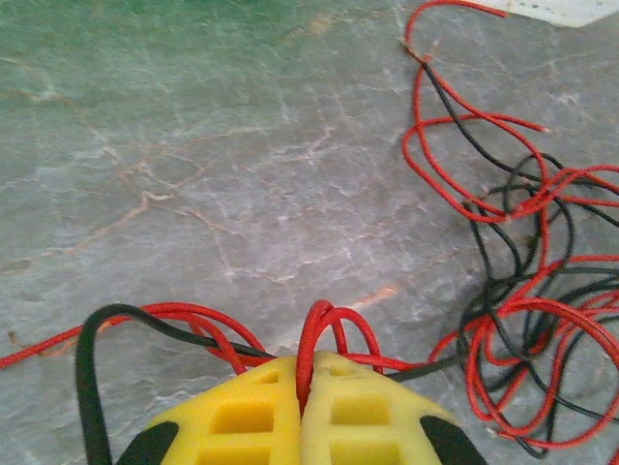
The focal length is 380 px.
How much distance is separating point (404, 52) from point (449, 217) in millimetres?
115

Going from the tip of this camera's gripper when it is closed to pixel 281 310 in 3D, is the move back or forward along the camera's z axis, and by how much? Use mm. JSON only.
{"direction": "forward", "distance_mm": 93}

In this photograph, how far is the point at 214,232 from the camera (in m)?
0.186

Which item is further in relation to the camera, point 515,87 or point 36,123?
point 515,87

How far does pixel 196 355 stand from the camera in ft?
0.558

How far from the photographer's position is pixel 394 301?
0.206m

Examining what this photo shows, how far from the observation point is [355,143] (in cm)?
22.3

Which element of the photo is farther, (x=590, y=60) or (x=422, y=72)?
(x=590, y=60)

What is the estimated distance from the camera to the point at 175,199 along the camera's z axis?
18.4cm

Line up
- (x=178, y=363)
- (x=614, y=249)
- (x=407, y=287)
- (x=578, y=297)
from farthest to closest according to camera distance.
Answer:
(x=614, y=249), (x=578, y=297), (x=407, y=287), (x=178, y=363)

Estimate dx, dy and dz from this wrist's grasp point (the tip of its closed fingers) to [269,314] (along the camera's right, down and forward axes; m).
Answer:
(-0.018, 0.004, 0.091)

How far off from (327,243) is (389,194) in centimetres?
5.1

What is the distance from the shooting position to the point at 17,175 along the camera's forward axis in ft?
0.542

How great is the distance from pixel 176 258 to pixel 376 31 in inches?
7.64

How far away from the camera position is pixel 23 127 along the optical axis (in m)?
0.171

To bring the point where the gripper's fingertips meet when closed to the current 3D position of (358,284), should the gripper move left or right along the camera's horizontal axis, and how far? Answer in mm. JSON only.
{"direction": "right", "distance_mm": 27}

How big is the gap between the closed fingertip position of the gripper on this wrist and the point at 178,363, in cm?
9.5

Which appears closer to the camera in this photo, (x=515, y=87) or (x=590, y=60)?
(x=515, y=87)

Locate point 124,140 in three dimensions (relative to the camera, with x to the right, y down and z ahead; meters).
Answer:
(-0.087, -0.045, 0.183)

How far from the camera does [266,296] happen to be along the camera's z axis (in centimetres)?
18.6

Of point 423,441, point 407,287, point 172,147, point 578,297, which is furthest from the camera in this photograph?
point 578,297

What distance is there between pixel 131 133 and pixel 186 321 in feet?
0.313

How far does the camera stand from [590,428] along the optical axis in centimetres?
22.4

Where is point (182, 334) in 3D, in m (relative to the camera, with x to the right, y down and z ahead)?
(-0.053, 0.043, 0.163)

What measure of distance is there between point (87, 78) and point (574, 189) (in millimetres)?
317

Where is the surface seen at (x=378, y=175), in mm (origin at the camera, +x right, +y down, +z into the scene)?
(43, -34, 223)

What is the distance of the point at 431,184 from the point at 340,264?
7.7 centimetres
